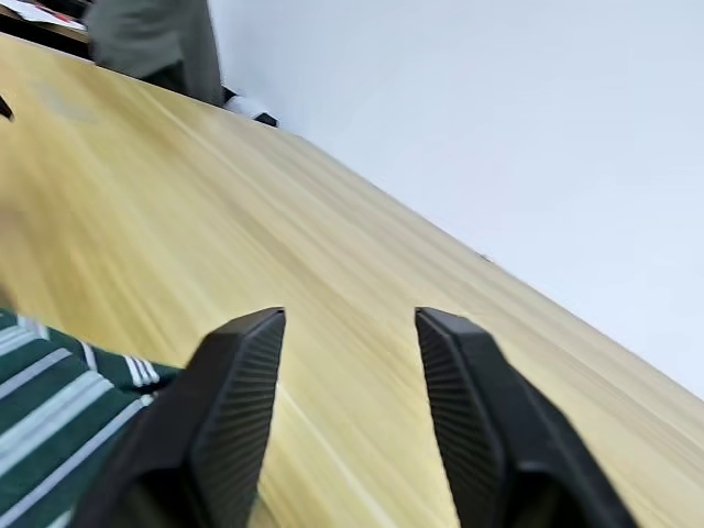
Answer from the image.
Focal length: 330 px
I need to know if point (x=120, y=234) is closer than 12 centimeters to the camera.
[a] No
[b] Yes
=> a
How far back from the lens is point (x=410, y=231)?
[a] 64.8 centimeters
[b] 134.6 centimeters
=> a
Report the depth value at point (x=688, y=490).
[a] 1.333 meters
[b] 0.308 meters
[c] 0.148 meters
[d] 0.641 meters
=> b
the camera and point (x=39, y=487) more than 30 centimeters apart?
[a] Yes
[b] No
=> b
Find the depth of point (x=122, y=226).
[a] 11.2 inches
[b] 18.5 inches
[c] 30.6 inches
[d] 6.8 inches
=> a
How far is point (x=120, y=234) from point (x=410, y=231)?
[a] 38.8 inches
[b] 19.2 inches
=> b
